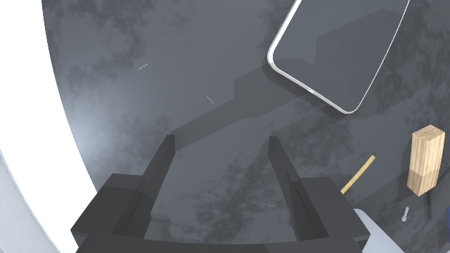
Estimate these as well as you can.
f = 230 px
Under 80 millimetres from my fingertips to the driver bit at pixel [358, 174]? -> No.
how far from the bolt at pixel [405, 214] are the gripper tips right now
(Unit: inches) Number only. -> 9.1
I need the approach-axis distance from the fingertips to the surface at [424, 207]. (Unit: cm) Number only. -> 0.9
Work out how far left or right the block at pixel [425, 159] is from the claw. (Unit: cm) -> right 18.1
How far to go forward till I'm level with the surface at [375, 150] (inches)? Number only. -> 0.2
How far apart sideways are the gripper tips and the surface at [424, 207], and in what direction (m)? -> right 0.253
